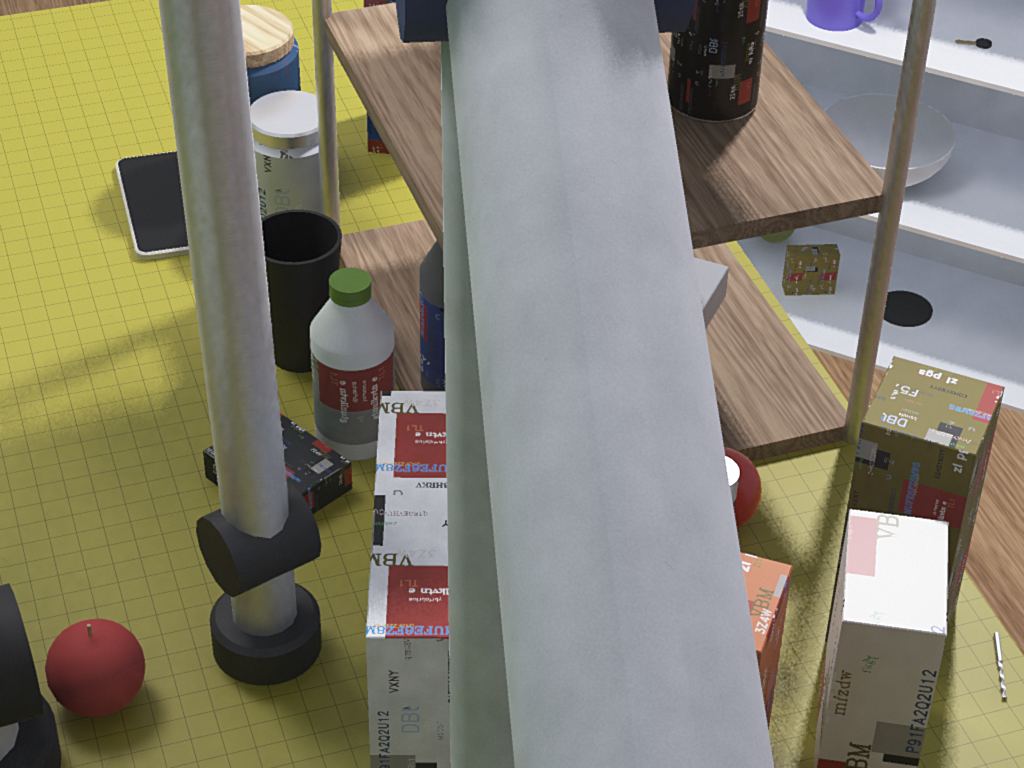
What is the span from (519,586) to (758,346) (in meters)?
1.05

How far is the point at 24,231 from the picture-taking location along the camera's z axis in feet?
5.83

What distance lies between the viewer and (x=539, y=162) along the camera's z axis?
690mm

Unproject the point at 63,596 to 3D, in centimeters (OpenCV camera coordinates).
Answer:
(-30.9, 14.7, 145.2)

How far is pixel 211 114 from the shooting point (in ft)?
3.73

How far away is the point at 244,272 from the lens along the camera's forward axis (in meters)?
1.20

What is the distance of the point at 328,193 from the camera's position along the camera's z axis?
1718 mm

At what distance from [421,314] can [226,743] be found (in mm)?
369

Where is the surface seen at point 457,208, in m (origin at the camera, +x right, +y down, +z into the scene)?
(-0.022, -0.070, 0.841)

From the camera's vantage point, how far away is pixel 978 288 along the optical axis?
10.699 ft

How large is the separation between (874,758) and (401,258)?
0.64 meters

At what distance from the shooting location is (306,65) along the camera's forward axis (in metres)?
1.99

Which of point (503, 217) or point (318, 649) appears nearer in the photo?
point (503, 217)

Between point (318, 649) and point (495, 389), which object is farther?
point (318, 649)

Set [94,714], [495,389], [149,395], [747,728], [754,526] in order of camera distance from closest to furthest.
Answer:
[747,728], [495,389], [94,714], [754,526], [149,395]

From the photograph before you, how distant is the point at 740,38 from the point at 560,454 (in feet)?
2.89

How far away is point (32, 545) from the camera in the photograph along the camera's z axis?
58.66 inches

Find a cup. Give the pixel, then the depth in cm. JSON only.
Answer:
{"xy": [298, 279], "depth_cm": 157.2}
